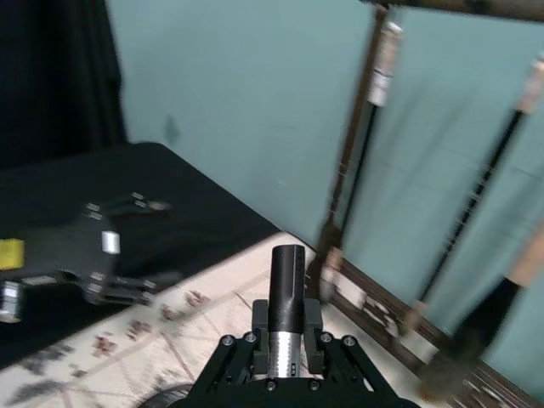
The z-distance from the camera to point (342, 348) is 142mm.
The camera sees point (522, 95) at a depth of 174mm.
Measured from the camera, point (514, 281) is 198mm away.
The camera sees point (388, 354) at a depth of 370mm.
